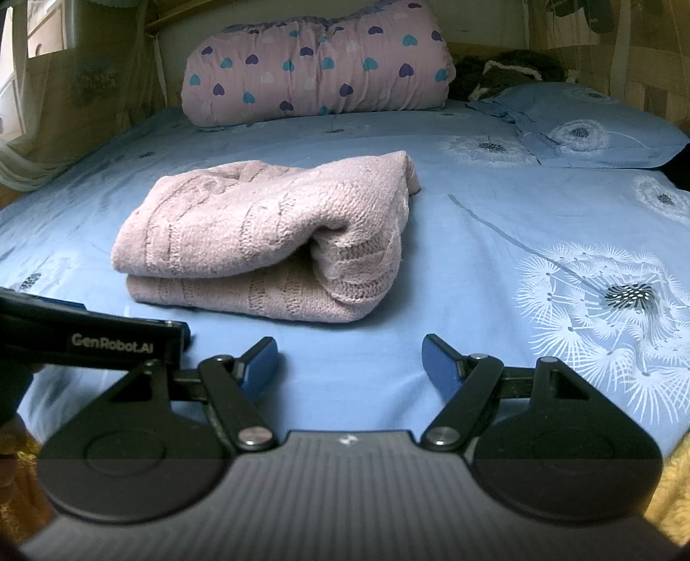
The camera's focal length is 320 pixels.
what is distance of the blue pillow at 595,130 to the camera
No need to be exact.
The blue pillow at 595,130 appears at a camera distance of 0.40 m.
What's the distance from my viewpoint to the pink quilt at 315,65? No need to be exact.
The estimated depth of the pink quilt at 315,65 from the camera is 0.79 m.
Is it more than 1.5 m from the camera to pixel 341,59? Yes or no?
No
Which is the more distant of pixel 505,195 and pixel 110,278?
Between pixel 505,195 and pixel 110,278, the object deeper in the scene is pixel 505,195.
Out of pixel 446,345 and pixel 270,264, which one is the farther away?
Seen from the camera, of pixel 446,345 and pixel 270,264 the further one is pixel 270,264.
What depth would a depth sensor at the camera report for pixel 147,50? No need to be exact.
From the look of it, pixel 147,50 is 1.14 m from the camera.
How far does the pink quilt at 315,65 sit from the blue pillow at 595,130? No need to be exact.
Straight-line distance, the blue pillow at 595,130 to the pink quilt at 315,65: 0.74 m.
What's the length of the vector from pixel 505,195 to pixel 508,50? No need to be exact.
Measured in 3D, the distance from pixel 505,195 to pixel 508,50 is 1.33 m.
